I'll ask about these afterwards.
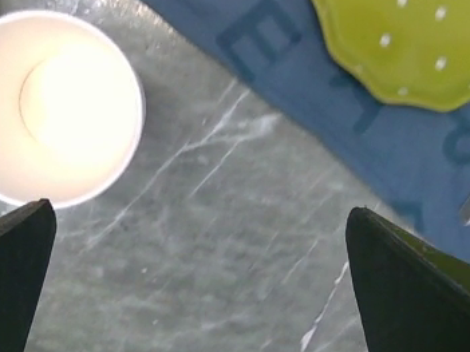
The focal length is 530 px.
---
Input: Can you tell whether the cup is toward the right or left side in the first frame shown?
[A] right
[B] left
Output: B
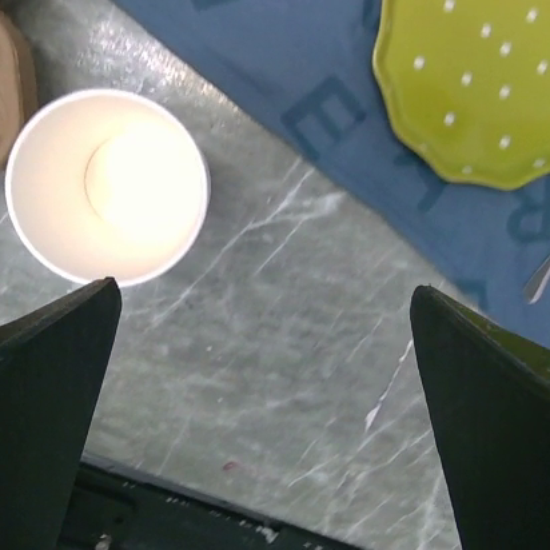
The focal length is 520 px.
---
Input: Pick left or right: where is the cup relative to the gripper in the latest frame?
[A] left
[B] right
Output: A
